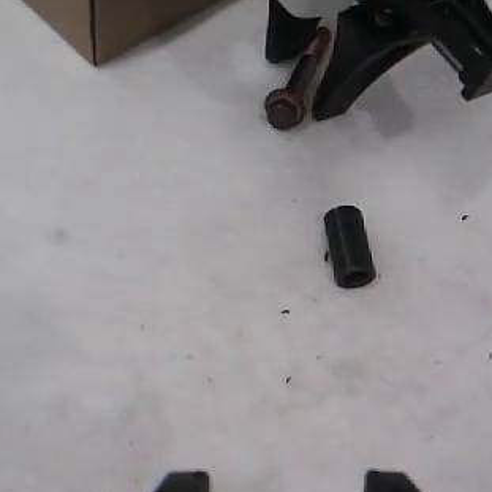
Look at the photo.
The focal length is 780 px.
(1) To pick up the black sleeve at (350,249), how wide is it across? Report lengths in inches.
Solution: about 0.7 in
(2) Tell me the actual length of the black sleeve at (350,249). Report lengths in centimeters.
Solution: about 3.6 cm
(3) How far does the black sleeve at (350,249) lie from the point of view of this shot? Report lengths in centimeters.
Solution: about 33.8 cm
